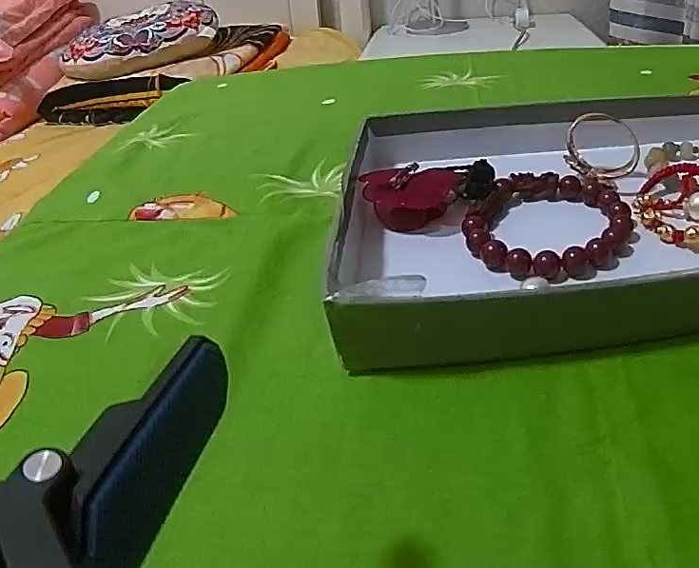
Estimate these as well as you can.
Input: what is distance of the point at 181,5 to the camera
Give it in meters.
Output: About 1.178m
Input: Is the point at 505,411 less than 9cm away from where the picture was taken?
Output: No
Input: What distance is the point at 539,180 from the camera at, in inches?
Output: About 11.0in
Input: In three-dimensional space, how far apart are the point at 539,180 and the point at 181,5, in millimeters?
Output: About 1163mm
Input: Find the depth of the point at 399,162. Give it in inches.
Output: About 13.3in
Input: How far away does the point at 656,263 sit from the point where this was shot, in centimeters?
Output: About 22.7cm
